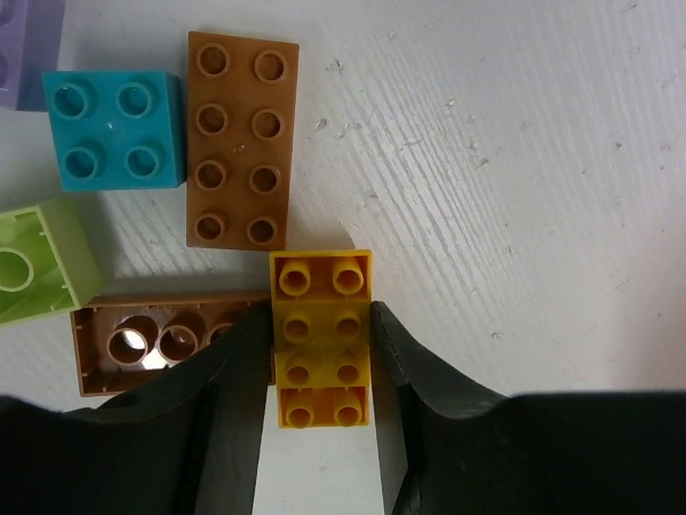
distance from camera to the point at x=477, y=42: 144 millimetres
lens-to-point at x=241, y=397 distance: 97 millimetres
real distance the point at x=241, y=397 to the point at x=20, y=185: 102 millimetres
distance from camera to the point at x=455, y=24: 141 millimetres
